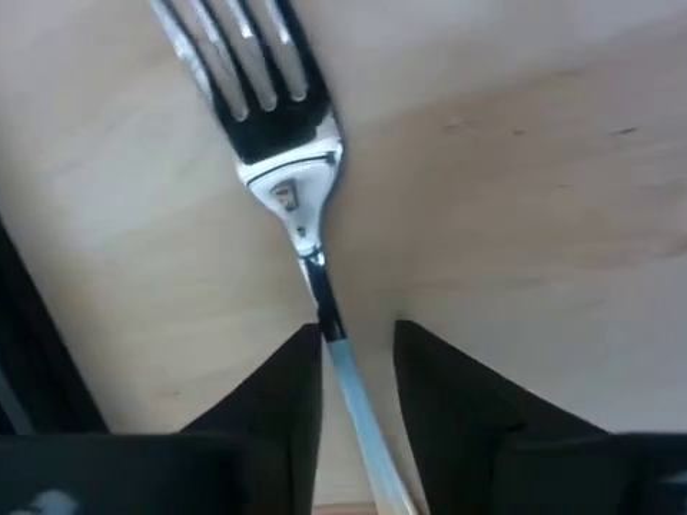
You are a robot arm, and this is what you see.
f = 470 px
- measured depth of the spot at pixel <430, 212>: 4.0 inches
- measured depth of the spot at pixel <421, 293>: 4.2 inches
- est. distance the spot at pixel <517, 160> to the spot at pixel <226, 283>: 2.8 inches
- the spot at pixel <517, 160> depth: 3.8 inches
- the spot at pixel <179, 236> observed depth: 4.4 inches
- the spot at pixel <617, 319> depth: 3.9 inches
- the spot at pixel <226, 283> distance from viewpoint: 4.5 inches
